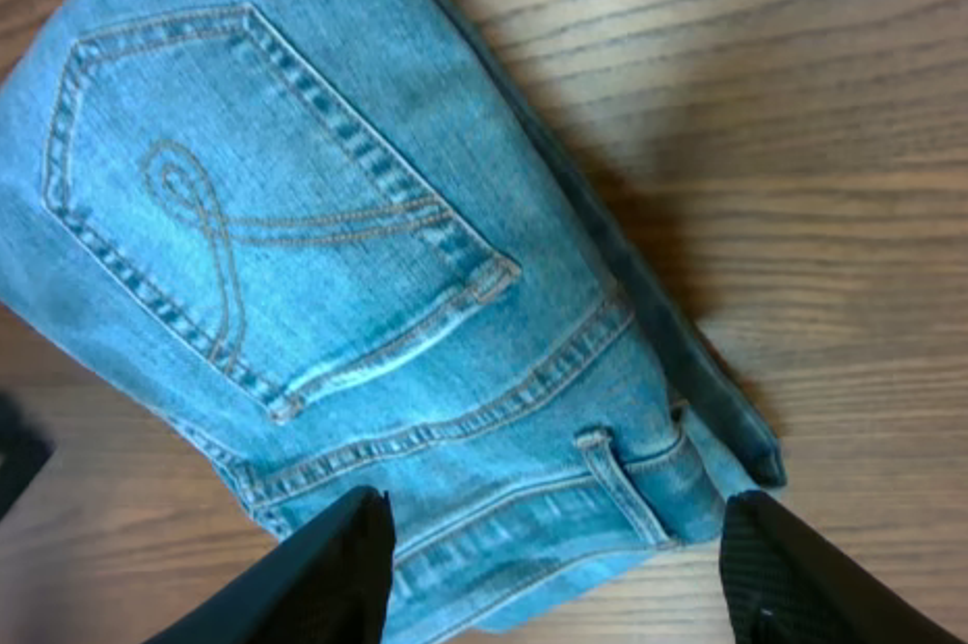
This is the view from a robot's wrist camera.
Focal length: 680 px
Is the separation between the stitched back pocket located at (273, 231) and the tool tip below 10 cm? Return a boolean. False
